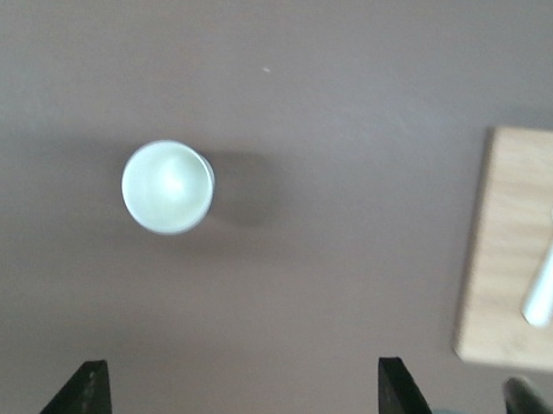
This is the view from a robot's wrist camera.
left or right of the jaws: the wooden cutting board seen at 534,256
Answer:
right
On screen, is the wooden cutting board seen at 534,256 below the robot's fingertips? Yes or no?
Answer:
no
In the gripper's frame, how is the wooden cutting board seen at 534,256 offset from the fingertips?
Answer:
right by 0.272 meters; down by 0.030 meters; forward by 0.279 meters
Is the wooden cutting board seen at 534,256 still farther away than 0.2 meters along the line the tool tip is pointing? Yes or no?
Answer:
yes
